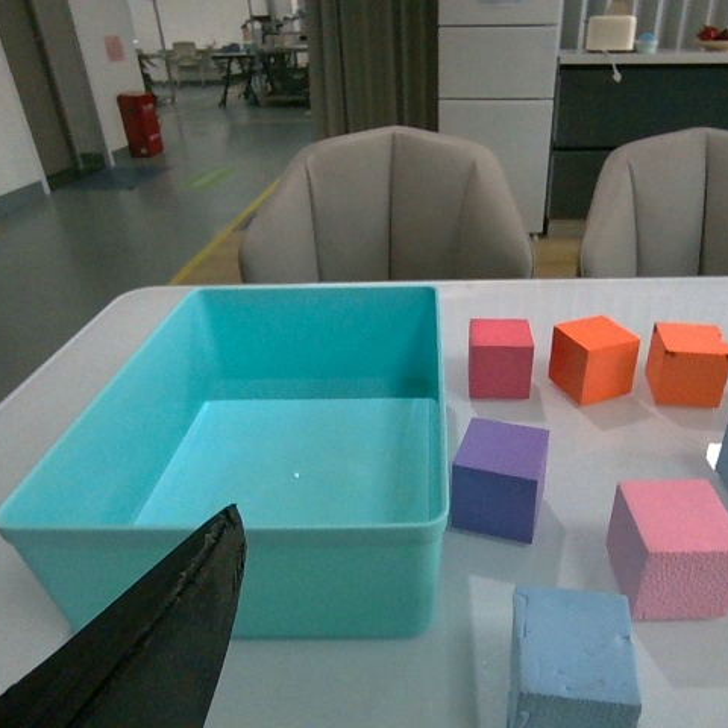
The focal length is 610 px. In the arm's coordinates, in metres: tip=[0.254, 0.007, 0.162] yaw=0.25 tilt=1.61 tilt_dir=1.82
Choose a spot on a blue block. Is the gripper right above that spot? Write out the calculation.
Blue block: pixel (574, 655)
Where the gripper would land: below the image
Error right in the image ≈ 0.070 m
Error up in the image ≈ 0.110 m
Image right, in the arm's axes = (cos(yaw), sin(yaw)) = (cos(0.25), sin(0.25)) = (0.969, 0.247)
Image up, in the arm's axes = (-sin(yaw), cos(yaw)) = (-0.247, 0.969)
Move = error right × image right + error up × image up = 0.070 × (0.969, 0.247) + 0.110 × (-0.247, 0.969) = (0.041, 0.124) m
New position = tip + move = (0.254, 0.007) + (0.041, 0.124) = (0.295, 0.131) m
Length of the move = √(0.041² + 0.124²) = 0.131 m
Lined up (within 0.02 m)? 0.131 ≥ 0.02, so no
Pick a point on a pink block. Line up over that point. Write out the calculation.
Pink block: pixel (671, 542)
Where the gripper would land: below the image
Error right in the image ≈ 0.141 m
Error up in the image ≈ 0.180 m
Image right, in the arm's axes = (cos(yaw), sin(yaw)) = (cos(0.25), sin(0.25)) = (0.969, 0.247)
Image up, in the arm's axes = (-sin(yaw), cos(yaw)) = (-0.247, 0.969)
Move = error right × image right + error up × image up = 0.141 × (0.969, 0.247) + 0.180 × (-0.247, 0.969) = (0.092, 0.209) m
New position = tip + move = (0.254, 0.007) + (0.092, 0.209) = (0.346, 0.216) m
Length of the move = √(0.092² + 0.209²) = 0.228 m
Lined up already (within 0.02 m)? 0.228 ≥ 0.02, so no
